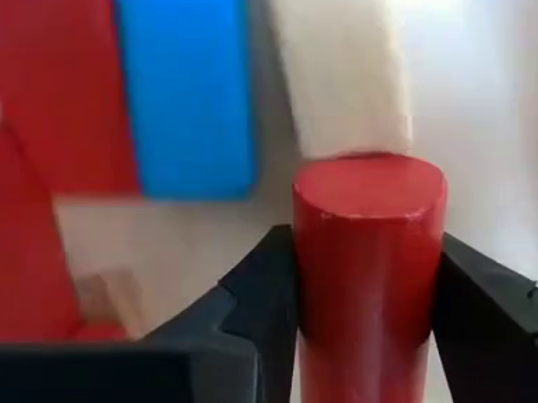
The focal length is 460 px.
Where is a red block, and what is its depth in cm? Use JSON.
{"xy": [368, 266], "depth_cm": 7.9}
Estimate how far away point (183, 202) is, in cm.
11.7
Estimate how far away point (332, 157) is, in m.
0.102
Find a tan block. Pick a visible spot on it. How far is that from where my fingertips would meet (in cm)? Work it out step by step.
Where the fingertips would meet: at (362, 247), depth ≈ 10.9 cm
Tan block: at (336, 68), depth ≈ 9.8 cm
Ahead = object depth - fingertip depth = 9.8 - 10.9 = -1.1 cm
Right of the fingertips ≈ -0.7 cm
Down from the fingertips ≈ -4.0 cm
Total distance = √(ahead² + right² + down²) = √((-1.1)² + (-0.7)² + (-4.0)²) = 4.2 cm
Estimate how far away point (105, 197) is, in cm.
11.6
